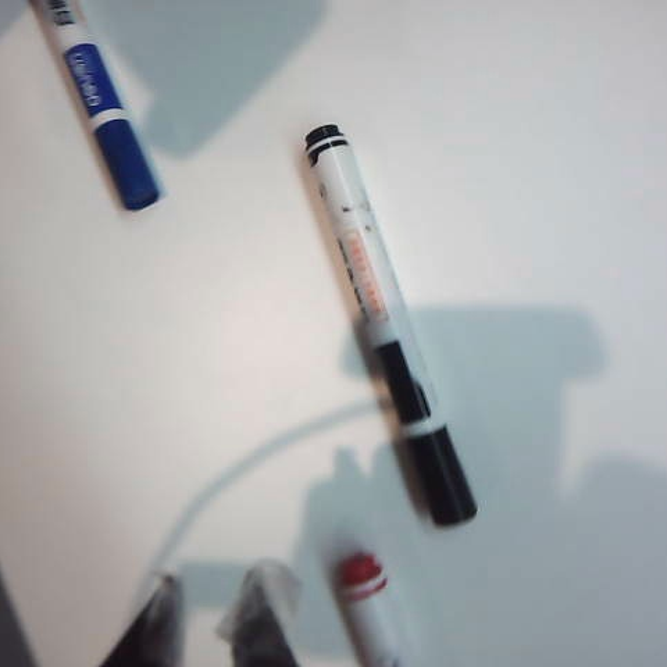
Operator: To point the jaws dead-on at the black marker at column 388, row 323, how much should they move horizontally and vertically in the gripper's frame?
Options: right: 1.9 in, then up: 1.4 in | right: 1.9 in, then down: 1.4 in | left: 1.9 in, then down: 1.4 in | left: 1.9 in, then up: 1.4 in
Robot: right: 1.9 in, then down: 1.4 in
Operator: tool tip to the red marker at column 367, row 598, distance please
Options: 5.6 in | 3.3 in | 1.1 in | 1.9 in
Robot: 5.6 in
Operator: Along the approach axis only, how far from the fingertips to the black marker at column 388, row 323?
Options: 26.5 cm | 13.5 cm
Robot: 13.5 cm
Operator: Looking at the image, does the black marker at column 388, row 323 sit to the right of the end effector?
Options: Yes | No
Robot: Yes
